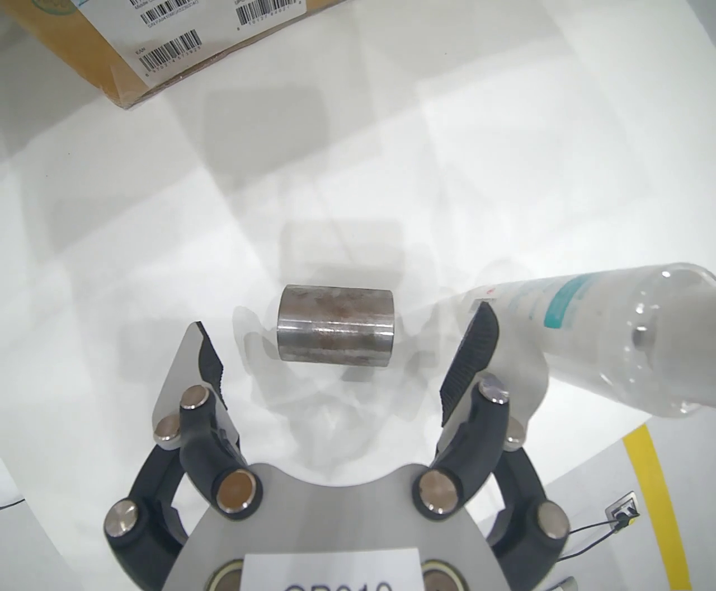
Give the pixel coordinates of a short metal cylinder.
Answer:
[337, 333]

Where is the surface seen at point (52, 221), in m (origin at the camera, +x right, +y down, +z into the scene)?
(-0.196, -0.052, 0.165)

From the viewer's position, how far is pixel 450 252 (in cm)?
17.7

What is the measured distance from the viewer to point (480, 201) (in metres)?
0.175

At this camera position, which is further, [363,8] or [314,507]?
[363,8]

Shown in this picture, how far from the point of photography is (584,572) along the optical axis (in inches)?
29.85

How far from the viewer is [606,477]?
2.459 feet

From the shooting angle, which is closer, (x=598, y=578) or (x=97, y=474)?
(x=97, y=474)

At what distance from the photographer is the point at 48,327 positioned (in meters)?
0.169

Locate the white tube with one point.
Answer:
(588, 336)

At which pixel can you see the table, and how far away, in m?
(503, 139), 0.172 m

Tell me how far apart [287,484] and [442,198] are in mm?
173

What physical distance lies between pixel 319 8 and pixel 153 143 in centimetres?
14.1

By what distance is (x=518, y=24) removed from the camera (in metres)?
0.166

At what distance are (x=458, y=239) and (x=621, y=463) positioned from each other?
1083 millimetres

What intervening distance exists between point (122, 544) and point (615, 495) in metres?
1.235

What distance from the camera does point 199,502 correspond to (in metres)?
0.147

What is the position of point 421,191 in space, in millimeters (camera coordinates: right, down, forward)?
(46, -69, 173)

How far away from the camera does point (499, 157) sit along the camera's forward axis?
6.82 inches
